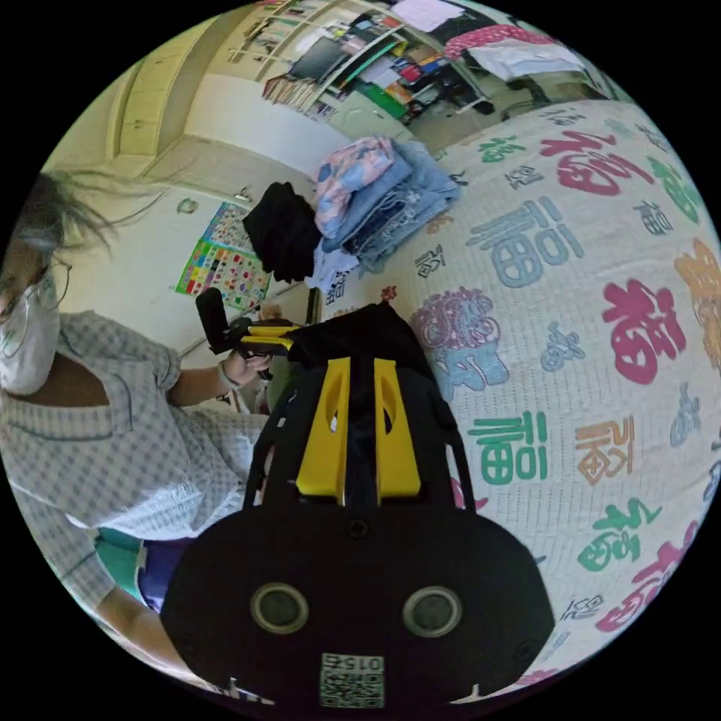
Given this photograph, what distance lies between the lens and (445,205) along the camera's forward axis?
1.040ft

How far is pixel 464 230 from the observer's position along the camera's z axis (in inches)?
11.71

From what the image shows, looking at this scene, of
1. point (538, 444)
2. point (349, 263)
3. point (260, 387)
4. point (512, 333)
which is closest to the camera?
point (538, 444)

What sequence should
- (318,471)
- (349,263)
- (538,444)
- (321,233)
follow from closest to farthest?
(318,471) < (538,444) < (321,233) < (349,263)

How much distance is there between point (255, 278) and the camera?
145.9 centimetres

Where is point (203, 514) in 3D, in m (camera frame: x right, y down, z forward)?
(-0.361, 0.338, 0.320)

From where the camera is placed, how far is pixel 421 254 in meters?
0.37

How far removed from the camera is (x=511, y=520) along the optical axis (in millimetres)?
179

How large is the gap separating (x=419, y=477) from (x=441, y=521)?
0.061 ft

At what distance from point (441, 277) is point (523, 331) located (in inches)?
6.54

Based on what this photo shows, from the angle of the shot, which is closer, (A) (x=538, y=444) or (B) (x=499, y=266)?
(A) (x=538, y=444)

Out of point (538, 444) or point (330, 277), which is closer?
point (538, 444)

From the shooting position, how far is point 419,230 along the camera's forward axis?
1.248ft

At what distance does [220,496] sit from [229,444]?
0.13m

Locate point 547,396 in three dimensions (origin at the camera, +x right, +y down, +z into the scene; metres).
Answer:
(0.213, 0.037, 0.186)

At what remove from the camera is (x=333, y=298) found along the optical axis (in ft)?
1.96

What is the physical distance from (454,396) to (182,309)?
1.68 meters

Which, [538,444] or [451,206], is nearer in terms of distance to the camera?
[538,444]

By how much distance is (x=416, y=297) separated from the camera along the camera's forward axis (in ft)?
1.20

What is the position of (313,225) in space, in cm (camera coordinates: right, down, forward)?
(-10.9, -30.1, 39.6)

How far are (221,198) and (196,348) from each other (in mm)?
1385

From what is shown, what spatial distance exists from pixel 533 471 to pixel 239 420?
0.61 metres

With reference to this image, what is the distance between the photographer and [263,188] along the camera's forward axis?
5.039ft
